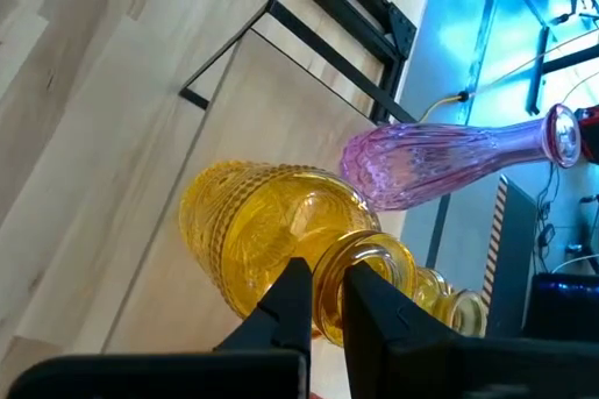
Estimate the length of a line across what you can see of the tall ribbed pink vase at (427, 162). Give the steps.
Physical size ≈ 14.7 cm
Edge pixels: (342, 173), (579, 144)
Apparent size = √((579 - 342)² + (173 - 144)²) = 239 px
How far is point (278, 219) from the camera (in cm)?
12.2
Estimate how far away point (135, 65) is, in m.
0.36
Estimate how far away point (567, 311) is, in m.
2.33
